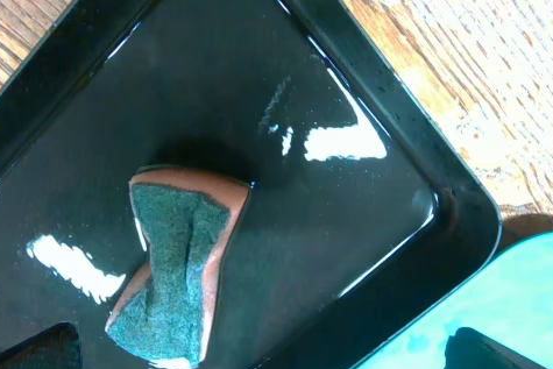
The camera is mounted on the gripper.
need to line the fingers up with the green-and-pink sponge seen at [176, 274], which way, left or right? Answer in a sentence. Relative to the gripper, the green-and-pink sponge seen at [176, 274] is on the left.
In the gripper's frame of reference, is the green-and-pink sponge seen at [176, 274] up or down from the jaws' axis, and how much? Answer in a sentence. The up/down move of the end effector in its own frame that lines it up with the green-and-pink sponge seen at [176, 274] is 28 millimetres down.
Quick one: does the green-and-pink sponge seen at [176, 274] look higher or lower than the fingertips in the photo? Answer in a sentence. In the photo, the green-and-pink sponge seen at [176, 274] appears higher than the fingertips.
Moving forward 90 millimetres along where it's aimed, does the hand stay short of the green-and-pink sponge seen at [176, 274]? No
